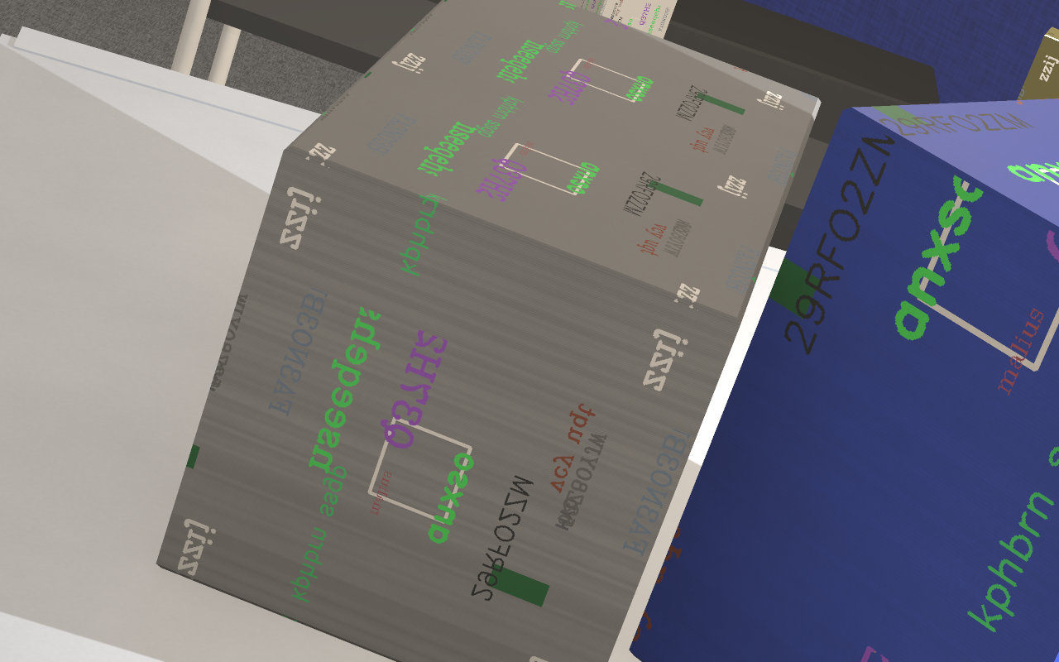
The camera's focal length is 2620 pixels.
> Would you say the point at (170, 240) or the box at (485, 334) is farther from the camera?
the point at (170, 240)
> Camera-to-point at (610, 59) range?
around 0.455 meters
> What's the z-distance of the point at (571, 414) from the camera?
around 0.371 meters
